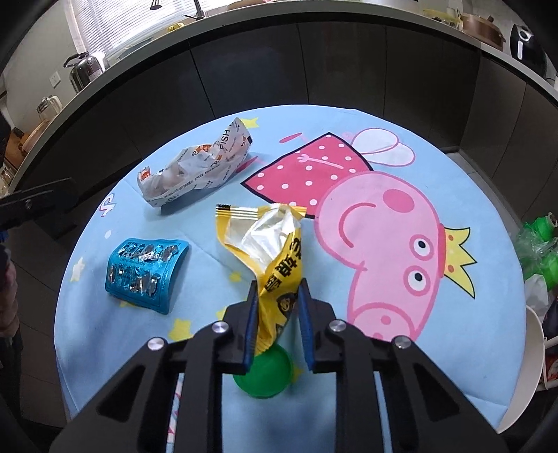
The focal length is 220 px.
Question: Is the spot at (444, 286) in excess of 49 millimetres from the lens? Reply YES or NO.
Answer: YES

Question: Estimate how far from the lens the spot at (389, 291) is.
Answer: 12.8 centimetres

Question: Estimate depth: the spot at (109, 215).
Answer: 24.1 centimetres

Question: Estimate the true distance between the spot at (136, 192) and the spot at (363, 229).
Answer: 29.4 centimetres

